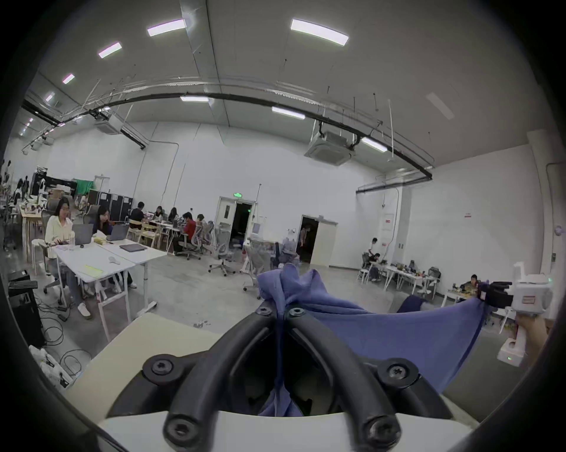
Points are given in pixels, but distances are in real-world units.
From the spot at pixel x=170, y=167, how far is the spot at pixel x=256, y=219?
462 cm or so.
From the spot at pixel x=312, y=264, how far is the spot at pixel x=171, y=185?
713 cm or so.
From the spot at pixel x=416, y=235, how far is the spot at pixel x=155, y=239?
977 cm or so.
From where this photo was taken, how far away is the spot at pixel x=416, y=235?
Maybe 599 cm.
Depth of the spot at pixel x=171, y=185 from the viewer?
The camera is 613 cm from the spot at pixel x=171, y=185.
